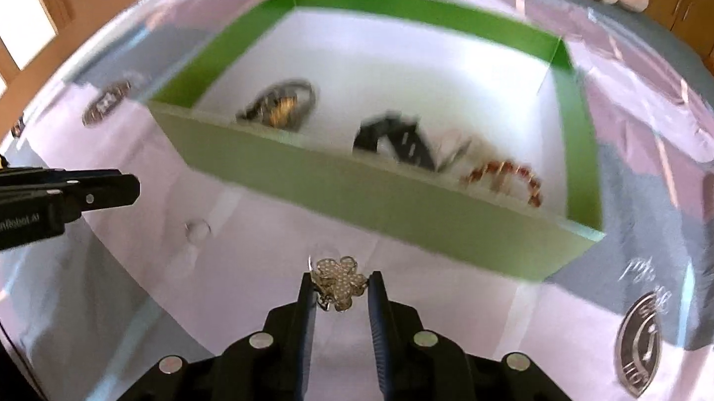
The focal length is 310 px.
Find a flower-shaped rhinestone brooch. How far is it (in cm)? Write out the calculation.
Position in the image: (341, 281)
Edges: (336, 258), (344, 311)
Span in pixels = √((344 - 336)² + (311 - 258)²) = 54 px
Physical span ≈ 2.2 cm
Depth = focal length · physical span / span in pixels = 310 · 2.2 / 54 = 12.6 cm
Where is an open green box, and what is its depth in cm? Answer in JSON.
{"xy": [348, 184], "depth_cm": 15.0}
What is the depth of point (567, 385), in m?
0.127
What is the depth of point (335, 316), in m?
0.165
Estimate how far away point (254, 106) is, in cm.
23.6
